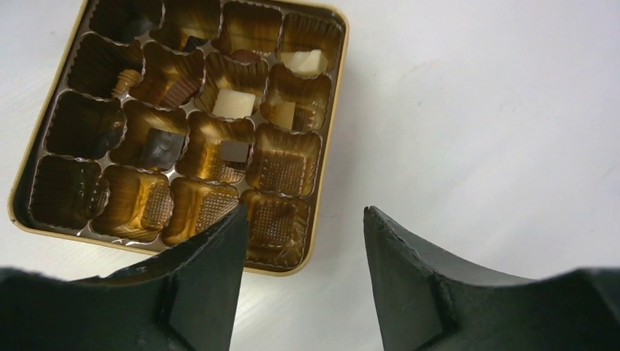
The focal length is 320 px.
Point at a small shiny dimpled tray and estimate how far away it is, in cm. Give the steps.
Position in the image: (186, 121)
Edges: (48, 97), (328, 145)
Size in pixels = sqrt((328 - 48)**2 + (145 - 97)**2) = 284 px
Actual size ~ 17.8 cm
Distance = focal length * actual size / size in pixels = 320 * 17.8 / 284 = 20.1 cm
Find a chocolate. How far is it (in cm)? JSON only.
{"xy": [162, 149], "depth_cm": 21.9}
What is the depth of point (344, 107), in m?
0.260
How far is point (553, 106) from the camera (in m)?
0.264
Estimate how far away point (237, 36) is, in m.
0.235
